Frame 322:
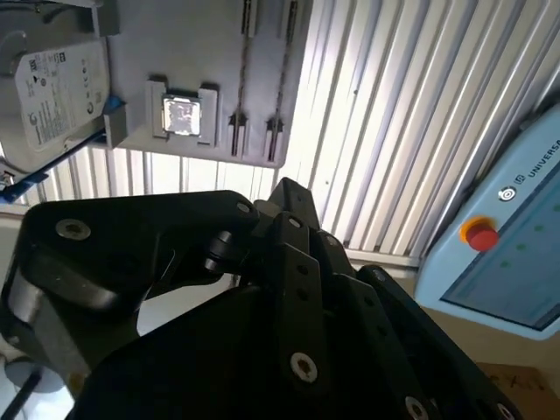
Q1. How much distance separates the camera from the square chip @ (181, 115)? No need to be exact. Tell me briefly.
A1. Depth: 32 cm.

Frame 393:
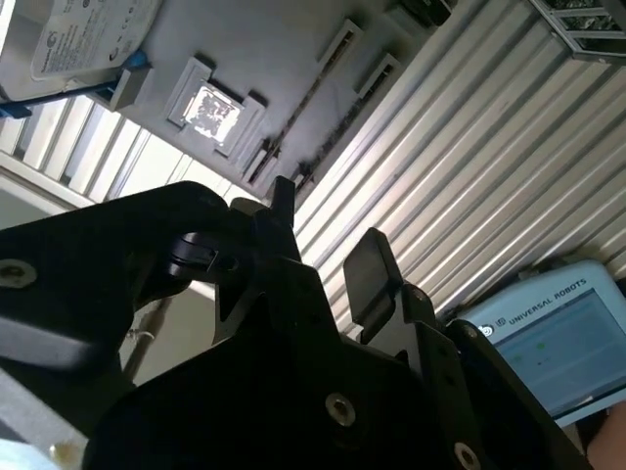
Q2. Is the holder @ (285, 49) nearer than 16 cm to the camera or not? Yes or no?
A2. No

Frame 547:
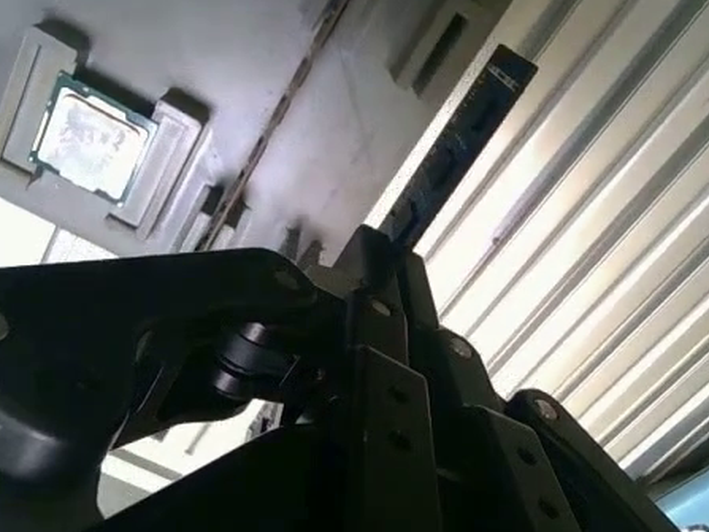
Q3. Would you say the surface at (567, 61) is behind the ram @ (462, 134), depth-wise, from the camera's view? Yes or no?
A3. Yes

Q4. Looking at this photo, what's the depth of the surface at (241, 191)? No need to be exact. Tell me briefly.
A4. Depth: 25 cm.

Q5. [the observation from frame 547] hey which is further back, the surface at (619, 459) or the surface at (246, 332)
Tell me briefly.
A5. I think the surface at (619, 459).

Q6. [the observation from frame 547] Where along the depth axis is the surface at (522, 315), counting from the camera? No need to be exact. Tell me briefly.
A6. Approximately 29 cm.

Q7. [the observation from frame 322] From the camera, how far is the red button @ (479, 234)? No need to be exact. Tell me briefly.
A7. It's 35 cm away.

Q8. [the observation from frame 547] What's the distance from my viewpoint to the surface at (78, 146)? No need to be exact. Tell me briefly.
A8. It's about 23 cm away.

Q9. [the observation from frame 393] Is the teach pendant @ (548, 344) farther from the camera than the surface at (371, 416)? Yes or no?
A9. Yes

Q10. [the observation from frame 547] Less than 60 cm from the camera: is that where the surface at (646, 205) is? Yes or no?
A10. Yes

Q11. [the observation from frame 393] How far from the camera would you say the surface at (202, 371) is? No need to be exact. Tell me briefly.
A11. About 7 cm.

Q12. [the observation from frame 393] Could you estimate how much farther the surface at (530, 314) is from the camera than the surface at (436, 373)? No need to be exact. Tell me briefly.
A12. Around 30 cm deeper.

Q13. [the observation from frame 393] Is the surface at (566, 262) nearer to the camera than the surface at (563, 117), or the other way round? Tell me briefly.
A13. The surface at (563, 117), it seems.

